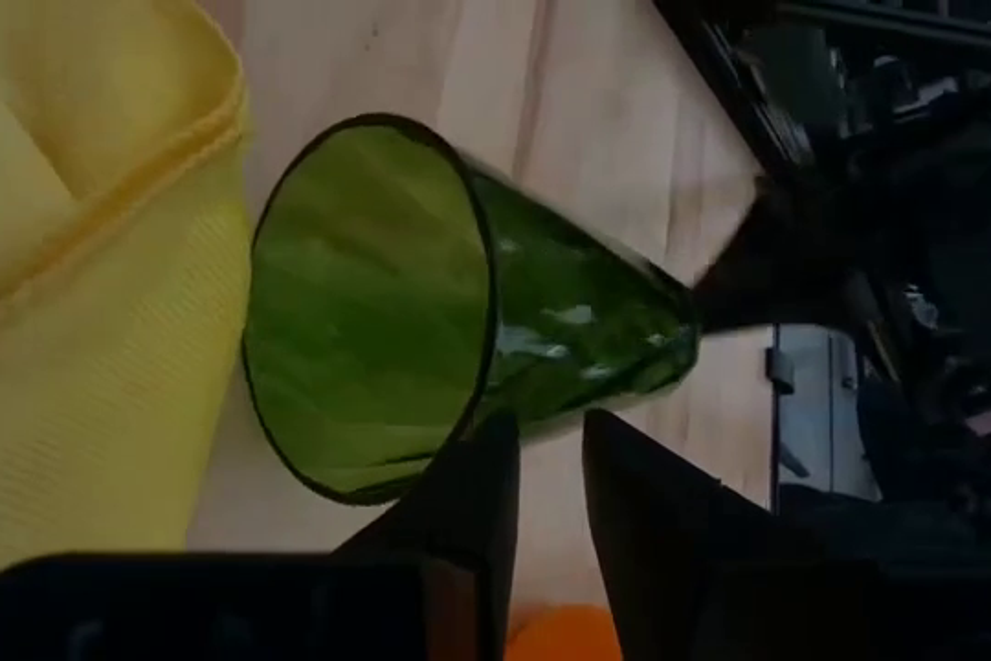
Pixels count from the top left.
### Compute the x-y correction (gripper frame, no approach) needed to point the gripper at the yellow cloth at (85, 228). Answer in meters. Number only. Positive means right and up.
-0.084, 0.038

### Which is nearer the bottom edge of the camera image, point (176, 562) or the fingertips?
point (176, 562)

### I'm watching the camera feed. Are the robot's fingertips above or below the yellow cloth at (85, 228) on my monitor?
below

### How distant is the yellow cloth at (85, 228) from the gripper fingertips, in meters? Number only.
0.092

